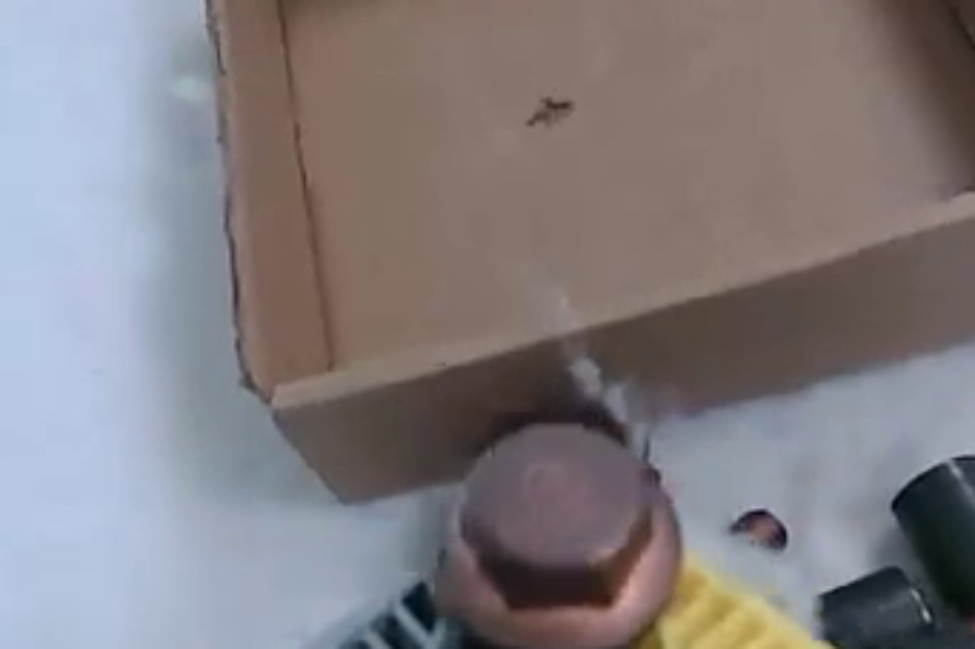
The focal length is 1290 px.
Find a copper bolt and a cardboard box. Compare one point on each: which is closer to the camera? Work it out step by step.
Copper bolt: pixel (561, 556), depth ≈ 10.6 cm
Cardboard box: pixel (661, 50), depth ≈ 29.8 cm
Depths: 10.6 < 29.8
Closer: copper bolt
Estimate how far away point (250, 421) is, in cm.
25.6
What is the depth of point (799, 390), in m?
0.252
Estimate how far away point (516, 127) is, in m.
0.289
